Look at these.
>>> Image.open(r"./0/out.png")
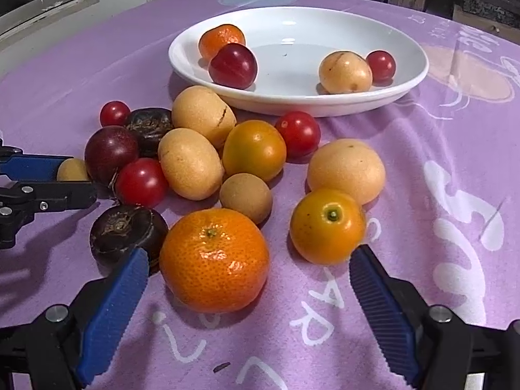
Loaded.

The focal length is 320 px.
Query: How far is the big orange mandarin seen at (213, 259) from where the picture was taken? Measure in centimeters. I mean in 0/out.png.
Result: It's 12.2 centimetres away.
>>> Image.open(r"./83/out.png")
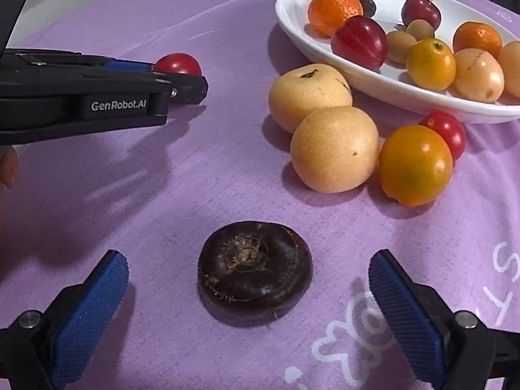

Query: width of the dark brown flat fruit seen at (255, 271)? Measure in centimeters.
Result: My estimate is 4.2 centimetres.
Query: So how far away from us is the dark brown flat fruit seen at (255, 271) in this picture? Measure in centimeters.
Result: 11.1 centimetres from the camera.
